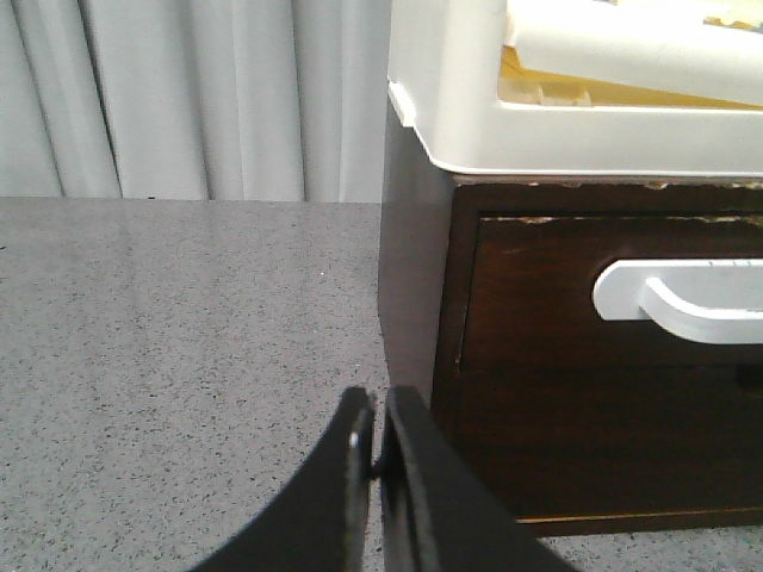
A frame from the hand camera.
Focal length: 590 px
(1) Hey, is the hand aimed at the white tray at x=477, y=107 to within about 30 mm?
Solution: no
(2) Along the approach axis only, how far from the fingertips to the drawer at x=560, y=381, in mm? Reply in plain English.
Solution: The drawer at x=560, y=381 lies ahead of the gripper tips, along the gripper axis, by 147 mm.
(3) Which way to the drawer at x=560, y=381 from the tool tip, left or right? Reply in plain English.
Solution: The side of the gripper that the drawer at x=560, y=381 is on is the right.
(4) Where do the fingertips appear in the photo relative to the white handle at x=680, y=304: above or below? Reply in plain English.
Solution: The fingertips appear below the white handle at x=680, y=304 in the photo.
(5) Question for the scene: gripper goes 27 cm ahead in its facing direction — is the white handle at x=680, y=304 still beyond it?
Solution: no
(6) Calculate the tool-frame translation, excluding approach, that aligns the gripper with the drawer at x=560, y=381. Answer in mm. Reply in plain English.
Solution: To center the drawer at x=560, y=381 on the tool axis, the gripper moves 88 mm to the right and 82 mm down.
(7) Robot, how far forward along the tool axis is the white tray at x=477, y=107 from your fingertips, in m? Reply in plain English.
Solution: To be level with the white tray at x=477, y=107, the gripper must still advance 0.137 m.
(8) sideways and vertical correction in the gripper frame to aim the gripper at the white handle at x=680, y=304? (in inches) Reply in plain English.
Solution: The alignment correction needed for the white handle at x=680, y=304 in the gripper's frame is 4.9 in to the right and 1.2 in down.
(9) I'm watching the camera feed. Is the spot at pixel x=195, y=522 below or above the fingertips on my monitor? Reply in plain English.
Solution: In the photo, the spot at pixel x=195, y=522 is below the fingertips.
